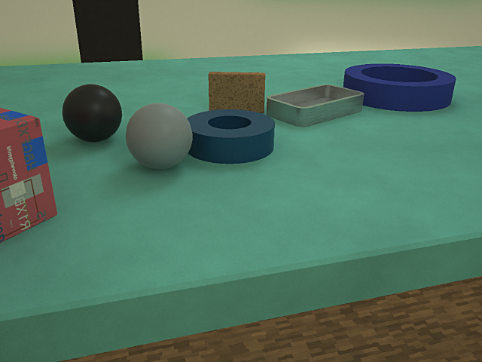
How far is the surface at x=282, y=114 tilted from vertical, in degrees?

0°

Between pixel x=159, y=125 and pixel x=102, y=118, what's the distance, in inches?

2.8 inches

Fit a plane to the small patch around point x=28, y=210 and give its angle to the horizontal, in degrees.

90°

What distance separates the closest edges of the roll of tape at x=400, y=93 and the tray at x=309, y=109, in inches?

0.5 inches

